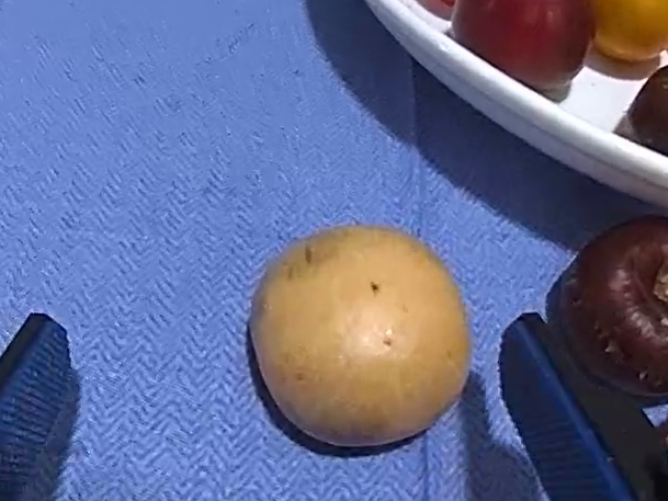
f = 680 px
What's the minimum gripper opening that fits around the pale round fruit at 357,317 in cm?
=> 3.9 centimetres.
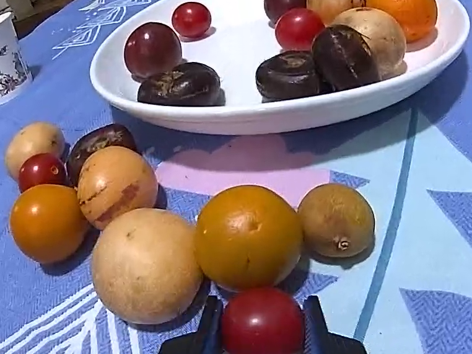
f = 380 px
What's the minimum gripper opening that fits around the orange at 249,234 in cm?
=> 3.5 centimetres.
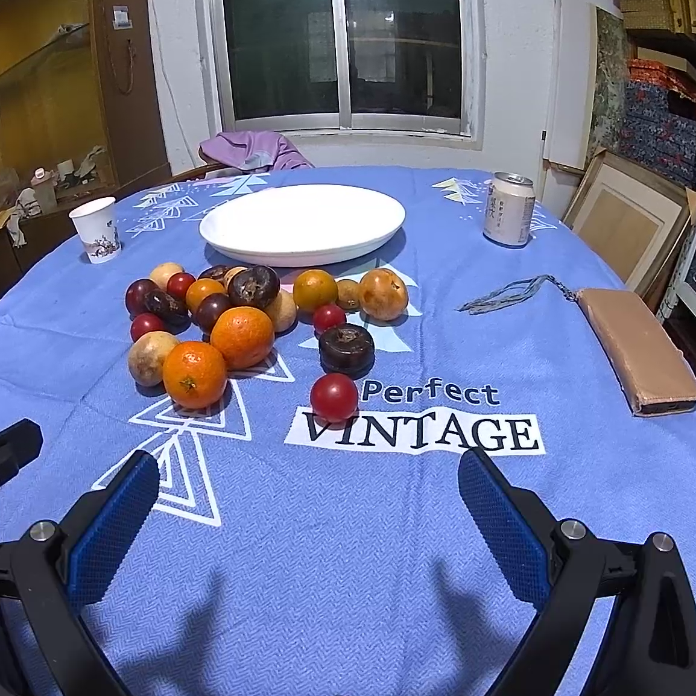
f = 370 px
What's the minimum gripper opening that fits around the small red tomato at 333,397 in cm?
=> 2.9 centimetres.
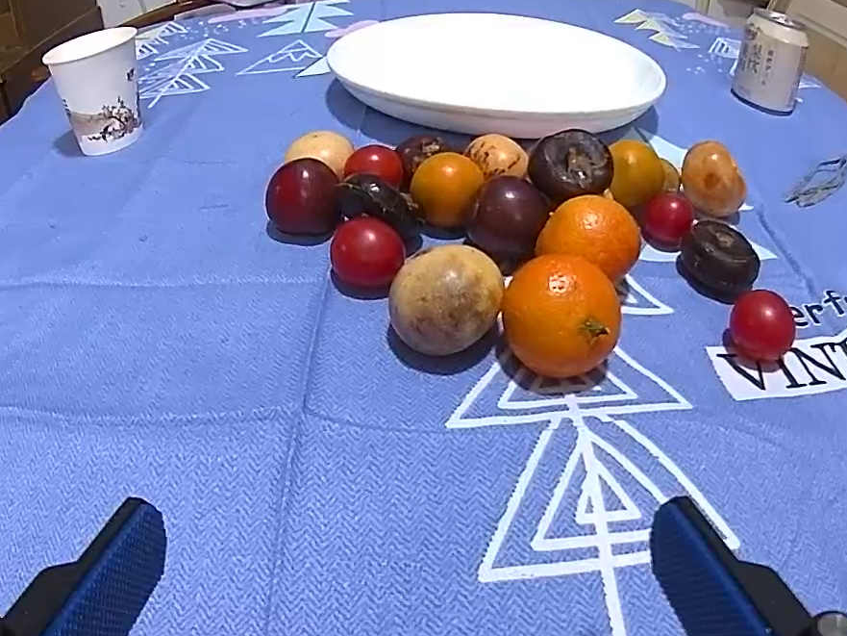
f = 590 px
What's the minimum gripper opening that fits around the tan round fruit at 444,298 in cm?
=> 4.1 centimetres.
